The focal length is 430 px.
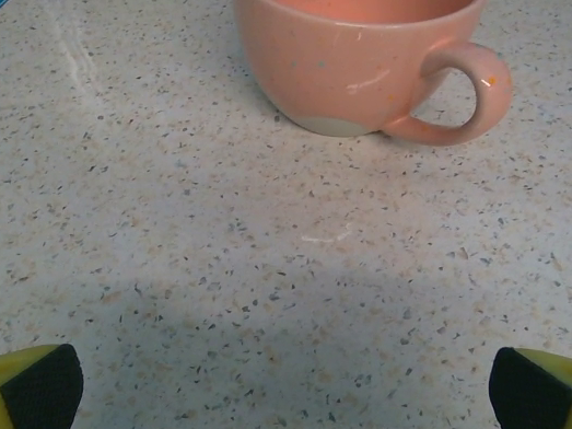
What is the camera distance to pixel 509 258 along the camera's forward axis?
0.619 feet

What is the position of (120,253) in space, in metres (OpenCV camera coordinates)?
(-0.072, 0.017, 0.184)

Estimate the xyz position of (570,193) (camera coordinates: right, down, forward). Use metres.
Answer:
(0.142, -0.011, 0.213)

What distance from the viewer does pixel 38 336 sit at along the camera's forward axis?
16.0 centimetres

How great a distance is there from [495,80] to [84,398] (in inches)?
7.29

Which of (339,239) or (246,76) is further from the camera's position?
(246,76)

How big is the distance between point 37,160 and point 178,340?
129 millimetres

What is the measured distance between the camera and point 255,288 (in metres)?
0.176

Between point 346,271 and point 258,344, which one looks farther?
point 346,271

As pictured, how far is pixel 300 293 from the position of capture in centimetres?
17.5

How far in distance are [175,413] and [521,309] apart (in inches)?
5.50

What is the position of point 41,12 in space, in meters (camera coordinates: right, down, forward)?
(-0.183, -0.151, 0.312)

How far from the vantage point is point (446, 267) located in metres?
0.185

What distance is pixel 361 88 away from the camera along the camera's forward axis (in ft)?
0.598

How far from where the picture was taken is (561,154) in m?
0.231

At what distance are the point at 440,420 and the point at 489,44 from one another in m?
0.259

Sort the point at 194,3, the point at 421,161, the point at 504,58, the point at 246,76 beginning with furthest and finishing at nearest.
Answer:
the point at 194,3 → the point at 504,58 → the point at 246,76 → the point at 421,161

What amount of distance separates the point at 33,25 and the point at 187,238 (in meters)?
0.229

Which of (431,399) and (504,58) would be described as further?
(504,58)

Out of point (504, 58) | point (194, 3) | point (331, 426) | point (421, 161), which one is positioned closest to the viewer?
point (331, 426)

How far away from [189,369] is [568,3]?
388mm

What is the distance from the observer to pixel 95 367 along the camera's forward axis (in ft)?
0.504

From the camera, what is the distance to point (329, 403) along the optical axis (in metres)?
0.149
